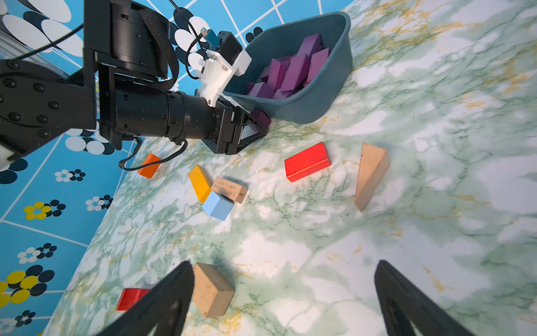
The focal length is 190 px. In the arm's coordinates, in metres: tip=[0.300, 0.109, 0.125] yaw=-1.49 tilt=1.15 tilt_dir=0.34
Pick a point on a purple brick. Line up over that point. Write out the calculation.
Purple brick: pixel (260, 116)
Where the gripper would land: (340, 288)
Error right in the picture ≈ -0.088 m
Error up in the picture ≈ 0.241 m
Picture right, in the arm's axes = (cos(yaw), sin(yaw)) = (cos(-1.49), sin(-1.49)) = (0.081, -0.997)
Picture up, in the arm's axes = (-sin(yaw), cos(yaw)) = (0.997, 0.081)
Move = error right × picture right + error up × picture up = -0.088 × (0.081, -0.997) + 0.241 × (0.997, 0.081) = (0.233, 0.107) m
Target = tip + move = (0.300, 0.109) + (0.233, 0.107) = (0.533, 0.216) m
Length of the move = √(0.233² + 0.107²) = 0.256 m
Lined up before the move (within 0.02 m)? 0.256 ≥ 0.02, so no
